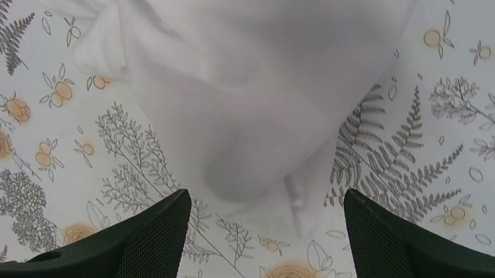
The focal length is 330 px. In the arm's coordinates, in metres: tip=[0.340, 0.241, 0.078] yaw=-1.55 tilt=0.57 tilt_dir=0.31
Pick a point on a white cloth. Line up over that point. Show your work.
White cloth: pixel (265, 77)
Going straight down, the gripper lands at: (285, 151)
Error right in the image ≈ -0.012 m
Error up in the image ≈ 0.046 m
Image right, in the arm's axes = (cos(yaw), sin(yaw)) = (cos(-1.55), sin(-1.55)) = (0.021, -1.000)
Image up, in the arm's axes = (-sin(yaw), cos(yaw)) = (1.000, 0.021)
Move = error right × image right + error up × image up = -0.012 × (0.021, -1.000) + 0.046 × (1.000, 0.021) = (0.046, 0.013) m
Target = tip + move = (0.340, 0.241) + (0.046, 0.013) = (0.386, 0.254) m
Distance to move = √(0.046² + 0.013²) = 0.048 m
Already lined up (within 0.02 m)? 0.048 ≥ 0.02, so no
